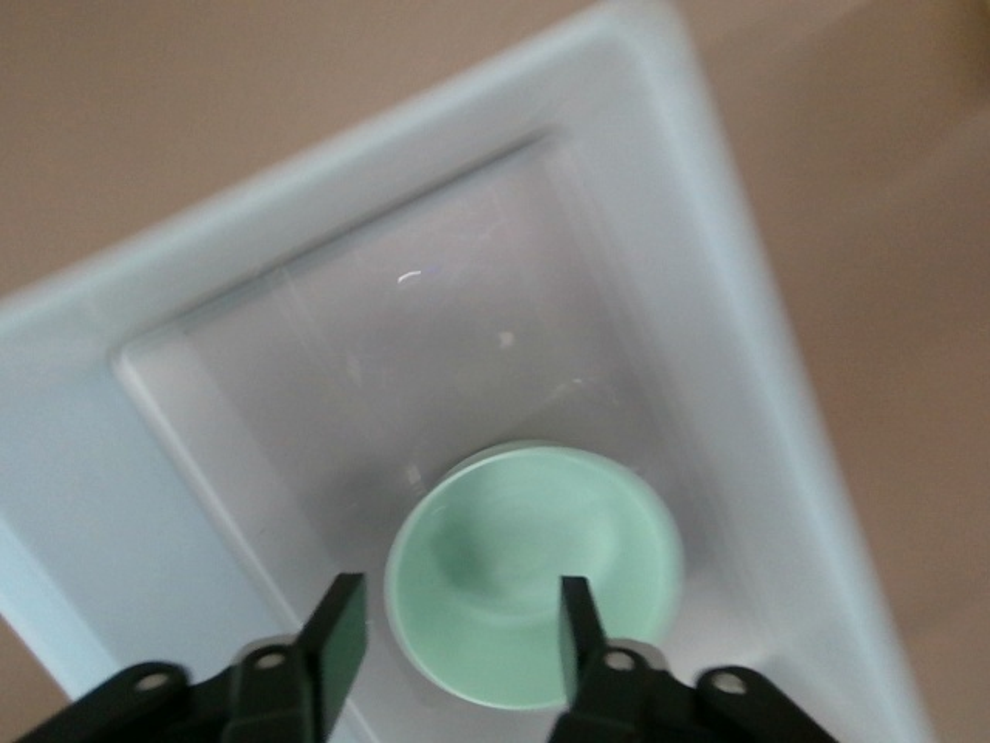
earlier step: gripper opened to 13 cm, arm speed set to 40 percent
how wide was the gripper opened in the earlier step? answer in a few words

it was opened to 13 cm

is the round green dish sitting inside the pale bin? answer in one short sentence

yes, the green dish is sitting inside the bin.

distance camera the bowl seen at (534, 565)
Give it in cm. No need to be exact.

30 centimeters

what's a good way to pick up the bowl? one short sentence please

pinch it by the rim with one finger inside and one outside, then lift it straight up.

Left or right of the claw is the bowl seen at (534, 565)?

Right

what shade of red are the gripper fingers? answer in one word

black

